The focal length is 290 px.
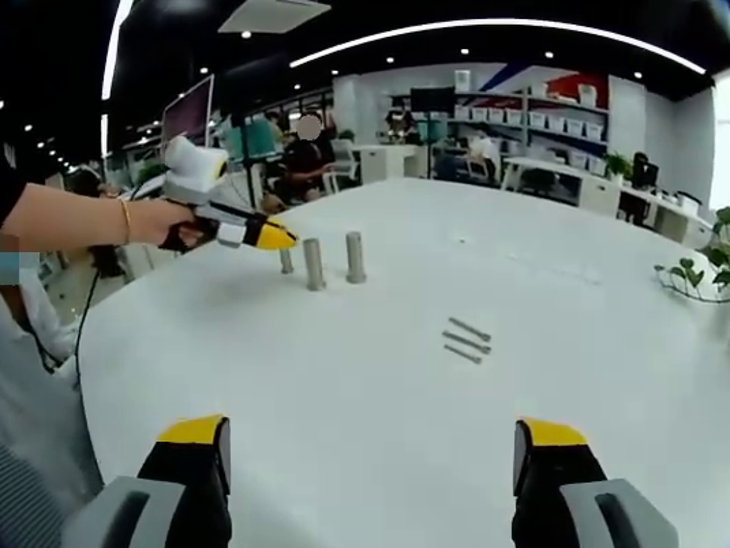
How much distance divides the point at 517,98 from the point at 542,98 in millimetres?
471

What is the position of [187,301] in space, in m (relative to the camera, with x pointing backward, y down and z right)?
(-0.361, 0.037, -0.257)

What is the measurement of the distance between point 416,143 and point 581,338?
15.019ft

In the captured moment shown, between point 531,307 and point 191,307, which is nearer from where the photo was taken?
point 531,307

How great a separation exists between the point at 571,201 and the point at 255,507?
13.941ft

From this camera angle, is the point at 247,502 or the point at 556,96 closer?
the point at 247,502

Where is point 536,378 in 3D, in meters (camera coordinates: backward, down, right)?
(-0.212, 0.090, 0.154)

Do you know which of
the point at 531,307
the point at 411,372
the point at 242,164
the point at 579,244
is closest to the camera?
the point at 411,372

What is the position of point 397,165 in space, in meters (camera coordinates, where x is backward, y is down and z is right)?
(-3.554, -1.411, 0.427)

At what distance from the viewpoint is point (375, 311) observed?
0.320m

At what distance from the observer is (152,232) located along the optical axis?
0.273 metres

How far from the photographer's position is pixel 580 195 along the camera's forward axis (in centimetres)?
206.4

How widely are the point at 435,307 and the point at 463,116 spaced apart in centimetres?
560.3

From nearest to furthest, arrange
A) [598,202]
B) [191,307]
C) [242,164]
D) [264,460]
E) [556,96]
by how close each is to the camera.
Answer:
[264,460]
[191,307]
[242,164]
[598,202]
[556,96]

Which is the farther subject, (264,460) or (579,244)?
(579,244)

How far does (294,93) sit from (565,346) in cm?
652.5

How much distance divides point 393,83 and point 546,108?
3.049 m

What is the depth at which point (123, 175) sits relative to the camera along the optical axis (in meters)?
3.117

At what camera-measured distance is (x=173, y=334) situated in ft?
0.959

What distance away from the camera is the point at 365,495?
0.140 metres

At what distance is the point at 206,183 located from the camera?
0.281m

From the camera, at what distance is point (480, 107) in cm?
440.4

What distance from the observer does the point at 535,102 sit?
3714 millimetres
